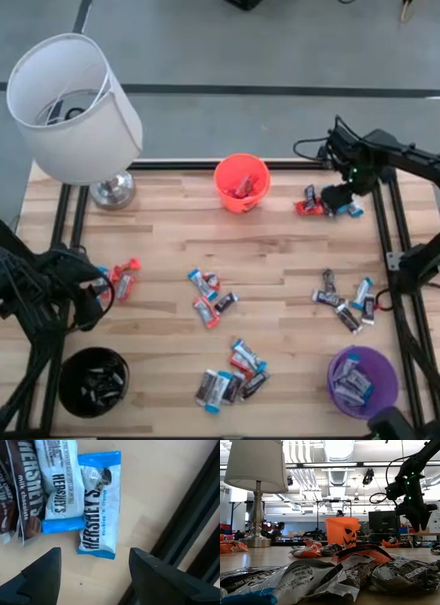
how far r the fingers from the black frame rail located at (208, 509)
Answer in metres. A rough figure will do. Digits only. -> 0.12
